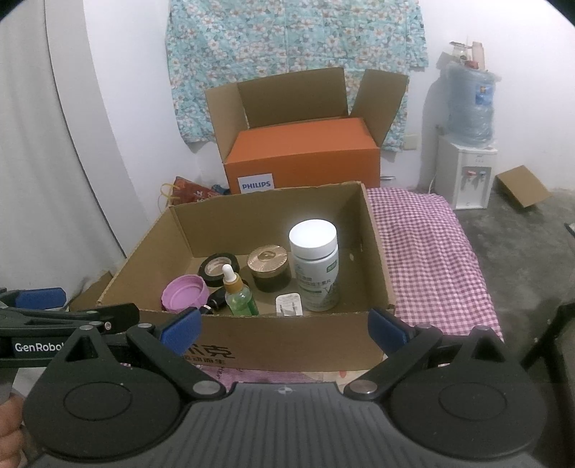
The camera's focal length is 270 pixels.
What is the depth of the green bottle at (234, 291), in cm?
30.4
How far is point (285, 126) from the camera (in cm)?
78.2
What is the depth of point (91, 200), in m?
1.009
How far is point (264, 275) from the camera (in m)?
0.341
